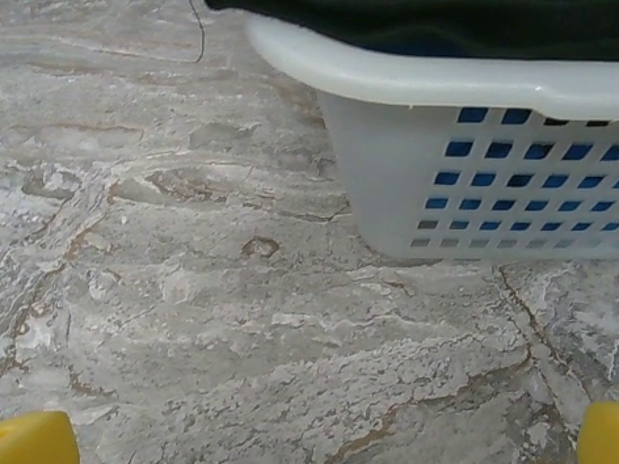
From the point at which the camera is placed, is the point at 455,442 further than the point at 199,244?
No

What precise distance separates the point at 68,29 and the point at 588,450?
1.184ft

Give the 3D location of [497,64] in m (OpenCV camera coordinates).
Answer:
(0.039, -0.034, 0.104)

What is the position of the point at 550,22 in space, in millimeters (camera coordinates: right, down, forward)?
(52, -45, 109)

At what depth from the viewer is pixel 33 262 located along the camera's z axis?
20.4cm

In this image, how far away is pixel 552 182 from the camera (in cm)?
14.6

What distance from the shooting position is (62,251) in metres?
0.208

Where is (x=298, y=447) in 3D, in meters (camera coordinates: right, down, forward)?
(-0.003, 0.066, 0.155)

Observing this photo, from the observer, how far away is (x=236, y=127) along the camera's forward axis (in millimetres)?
263

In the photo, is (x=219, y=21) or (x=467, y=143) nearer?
(x=467, y=143)

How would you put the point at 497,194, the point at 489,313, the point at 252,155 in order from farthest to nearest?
the point at 252,155, the point at 489,313, the point at 497,194

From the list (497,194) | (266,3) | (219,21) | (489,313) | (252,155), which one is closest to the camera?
(266,3)

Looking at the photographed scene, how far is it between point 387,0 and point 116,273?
14.5 cm

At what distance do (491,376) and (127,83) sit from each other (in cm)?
24.3

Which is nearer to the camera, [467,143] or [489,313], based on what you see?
[467,143]

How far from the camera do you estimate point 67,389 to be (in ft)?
0.550

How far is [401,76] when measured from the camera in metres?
0.103

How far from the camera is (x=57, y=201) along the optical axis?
0.227m

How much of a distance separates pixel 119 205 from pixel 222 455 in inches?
4.76

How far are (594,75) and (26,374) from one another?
185mm

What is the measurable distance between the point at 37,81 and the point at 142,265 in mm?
158

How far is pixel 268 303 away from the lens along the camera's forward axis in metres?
0.191

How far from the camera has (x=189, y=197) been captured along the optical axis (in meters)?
0.229
